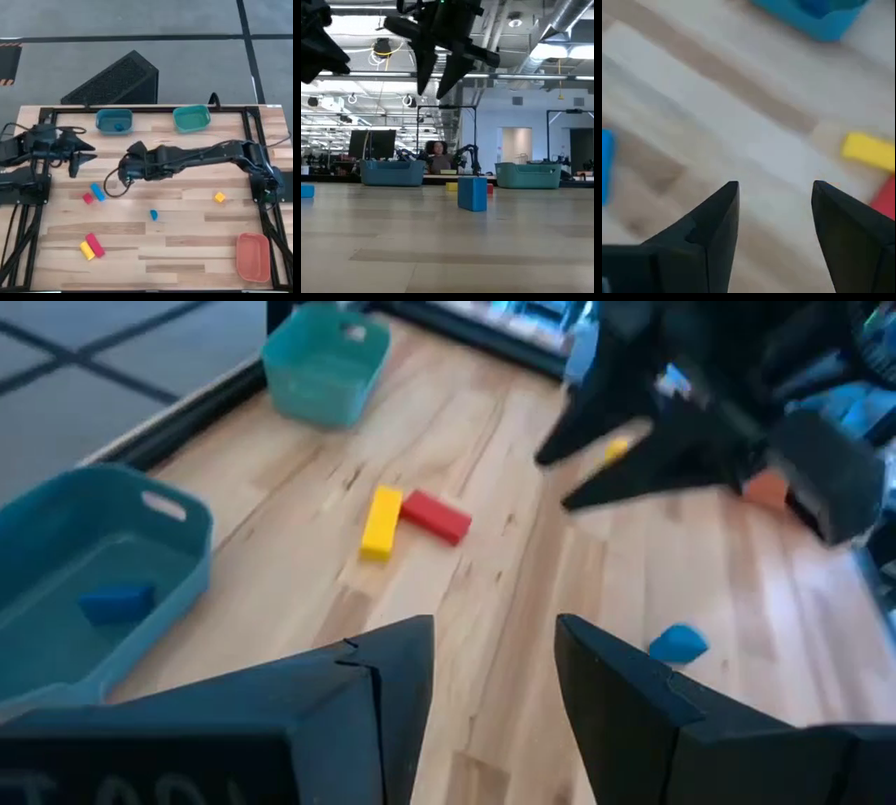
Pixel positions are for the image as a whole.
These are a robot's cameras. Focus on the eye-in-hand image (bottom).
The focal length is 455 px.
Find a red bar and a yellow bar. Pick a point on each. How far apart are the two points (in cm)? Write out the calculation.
Red bar: at (436, 518), depth ≈ 40.8 cm
Yellow bar: at (381, 523), depth ≈ 38.7 cm
Gap in the image plane ≈ 4.6 cm
Depth gap = 40.8 − 38.7 = 2.1 cm
Distance = √(gap in the image plane² + depth gap²) = √(4.6² + 2.1²) = 5.1 cm
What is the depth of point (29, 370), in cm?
161.9
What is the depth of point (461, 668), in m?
0.331
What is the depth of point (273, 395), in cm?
45.2
